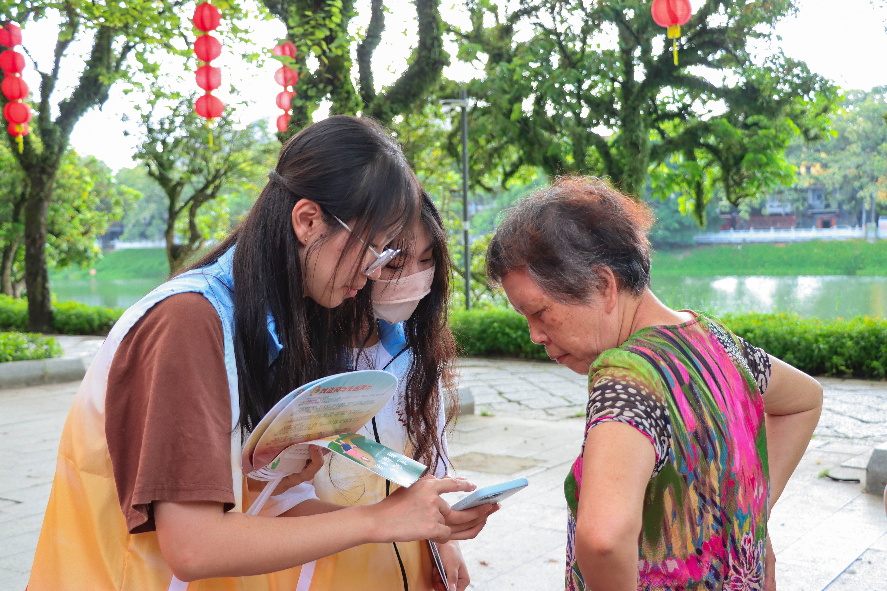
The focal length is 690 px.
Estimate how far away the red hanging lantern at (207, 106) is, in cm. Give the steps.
Endpoints: (194, 106), (224, 106)
Physical size ≈ 29.1 cm
Size in pixels = 224 - 194 = 30 px
Distance = focal length * physical size / size in pixels = 690 * 29.1 / 30 = 669.3 cm
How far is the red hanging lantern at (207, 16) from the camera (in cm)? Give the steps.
Endpoints: (206, 2), (206, 31)
Physical size ≈ 26.7 cm
Size in pixels = 31 - 2 = 29 px
Distance = focal length * physical size / size in pixels = 690 * 26.7 / 29 = 635.3 cm
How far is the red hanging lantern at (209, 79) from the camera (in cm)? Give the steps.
Endpoints: (207, 64), (207, 91)
Physical size ≈ 25.5 cm
Size in pixels = 91 - 64 = 27 px
Distance = focal length * physical size / size in pixels = 690 * 25.5 / 27 = 651.7 cm
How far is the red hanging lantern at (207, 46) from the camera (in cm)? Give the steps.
Endpoints: (194, 47), (221, 47)
Physical size ≈ 25.7 cm
Size in pixels = 221 - 194 = 27 px
Distance = focal length * physical size / size in pixels = 690 * 25.7 / 27 = 656.8 cm
